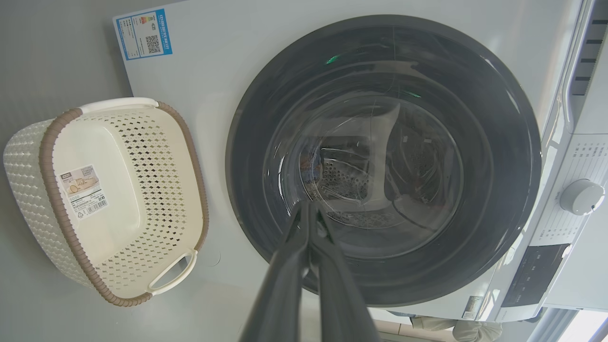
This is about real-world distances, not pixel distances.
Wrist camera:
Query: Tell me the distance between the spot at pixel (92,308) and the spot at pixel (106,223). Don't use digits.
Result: one hundred fifty-four millimetres
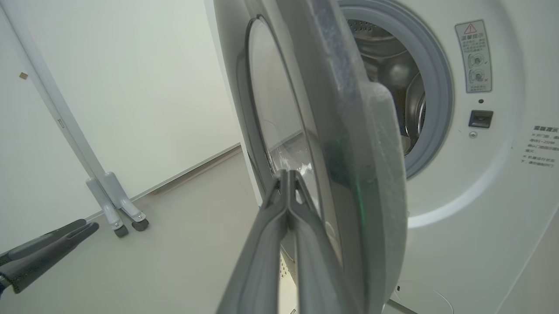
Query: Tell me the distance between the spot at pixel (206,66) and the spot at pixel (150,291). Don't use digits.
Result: one thousand twenty-four millimetres
